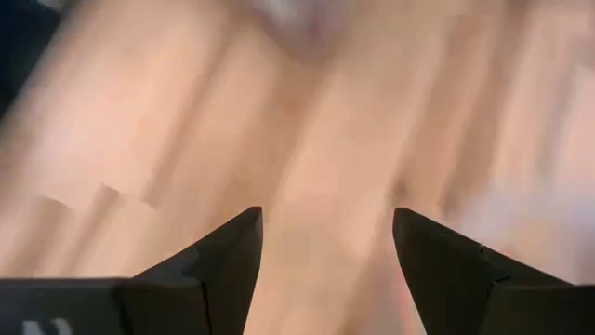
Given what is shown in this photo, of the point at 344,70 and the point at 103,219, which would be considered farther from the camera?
the point at 344,70

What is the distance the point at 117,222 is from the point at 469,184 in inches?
11.64

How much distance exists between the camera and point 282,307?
231mm

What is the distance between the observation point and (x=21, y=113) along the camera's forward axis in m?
0.256

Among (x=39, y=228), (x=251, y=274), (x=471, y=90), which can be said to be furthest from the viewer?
(x=471, y=90)

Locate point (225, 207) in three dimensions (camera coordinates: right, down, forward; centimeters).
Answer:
(-6.3, 3.2, 24.6)

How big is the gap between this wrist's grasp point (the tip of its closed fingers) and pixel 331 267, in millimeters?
144

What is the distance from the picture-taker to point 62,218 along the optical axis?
0.785 ft

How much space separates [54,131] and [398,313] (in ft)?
1.054

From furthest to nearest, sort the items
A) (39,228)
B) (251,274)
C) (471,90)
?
(471,90) → (39,228) → (251,274)

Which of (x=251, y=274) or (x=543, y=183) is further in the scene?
(x=543, y=183)

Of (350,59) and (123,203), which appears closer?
(123,203)

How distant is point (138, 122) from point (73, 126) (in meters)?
0.054

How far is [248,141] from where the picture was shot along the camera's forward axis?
0.259 m

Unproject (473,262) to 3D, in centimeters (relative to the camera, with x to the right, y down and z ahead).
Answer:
(3.8, 2.1, 6.6)

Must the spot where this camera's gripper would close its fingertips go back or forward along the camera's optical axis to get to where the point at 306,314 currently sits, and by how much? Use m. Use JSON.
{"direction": "forward", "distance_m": 0.122}

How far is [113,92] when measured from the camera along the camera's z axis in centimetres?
26.4

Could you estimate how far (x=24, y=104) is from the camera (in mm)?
258

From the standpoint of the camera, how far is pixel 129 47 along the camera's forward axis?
10.77 inches

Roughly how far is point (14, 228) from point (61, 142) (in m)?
0.075

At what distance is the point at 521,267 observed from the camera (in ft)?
0.212

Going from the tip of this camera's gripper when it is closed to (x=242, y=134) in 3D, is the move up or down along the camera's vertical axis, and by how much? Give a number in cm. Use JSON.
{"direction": "up", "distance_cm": 4.7}

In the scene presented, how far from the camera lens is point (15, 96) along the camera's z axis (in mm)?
259

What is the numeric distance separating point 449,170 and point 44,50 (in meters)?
0.377

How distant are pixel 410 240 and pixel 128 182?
235 mm

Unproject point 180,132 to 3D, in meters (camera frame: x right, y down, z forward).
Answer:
(-0.104, -0.030, 0.258)

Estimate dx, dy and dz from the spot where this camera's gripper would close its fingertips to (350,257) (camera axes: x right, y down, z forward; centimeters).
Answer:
(2.9, 5.3, 13.3)
